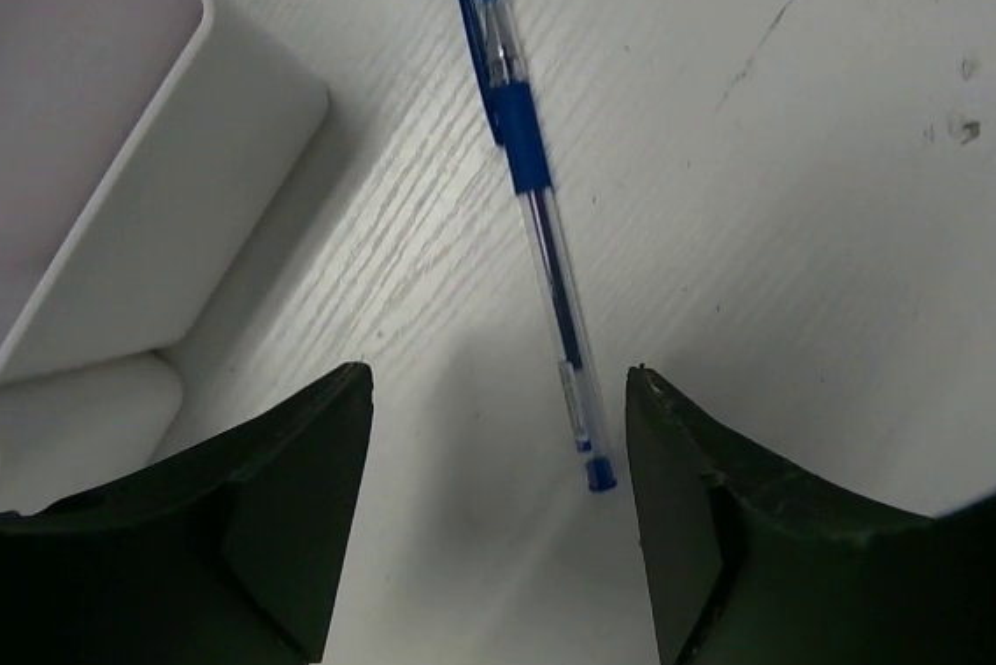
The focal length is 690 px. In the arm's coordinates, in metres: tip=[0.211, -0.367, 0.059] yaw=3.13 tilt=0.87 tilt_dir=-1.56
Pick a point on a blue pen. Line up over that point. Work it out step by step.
Blue pen: at (495, 53)
Spot straight below the gripper: (508, 362)
Offset right in the image: about -0.002 m
Offset up in the image: about 0.084 m
Image right, in the arm's axes = (cos(yaw), sin(yaw)) = (cos(3.13), sin(3.13)) = (-1.000, 0.012)
Image up, in the arm's axes = (-sin(yaw), cos(yaw)) = (-0.012, -1.000)
Move = offset right * image right + offset up * image up = -0.002 * (-1.000, 0.012) + 0.084 * (-0.012, -1.000) = (0.001, -0.084) m
Goal = tip + move = (0.211, -0.367) + (0.001, -0.084) = (0.212, -0.451) m
Distance to move = sqrt(0.001^2 + (-0.084)^2) = 0.084 m
Lined up before the move (within 0.02 m)? 0.084 >= 0.02, so no
